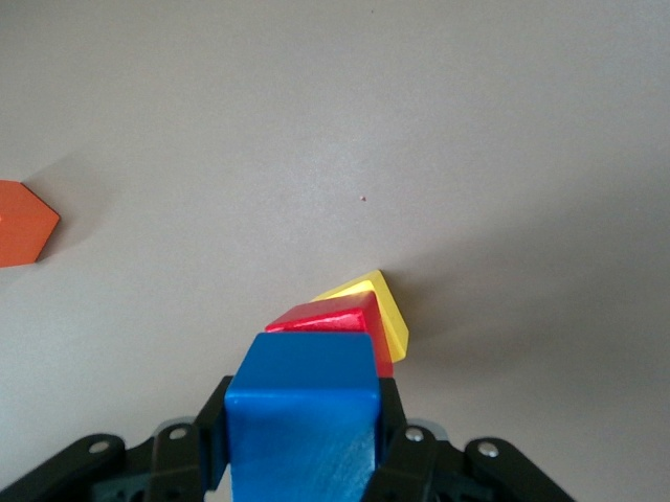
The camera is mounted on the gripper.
The camera depth at the blue block at pixel 304,419 is 13 centimeters.
The yellow block at pixel 392,314 lies at roughly 25 centimeters from the camera.
For the spot at pixel 308,393 versus the red block at pixel 333,319, the deeper object is the red block at pixel 333,319.
In the real scene, the red block at pixel 333,319 and the yellow block at pixel 392,314 are separated by 8 centimeters, point to point.
The estimated depth of the spot at pixel 8,210 from the camera is 29 centimeters.
Looking at the spot at pixel 647,346 and the spot at pixel 206,276, what sits nearer the lens is the spot at pixel 647,346.
Of the spot at pixel 168,474 and the spot at pixel 466,191, the lower depth value goes to the spot at pixel 168,474.
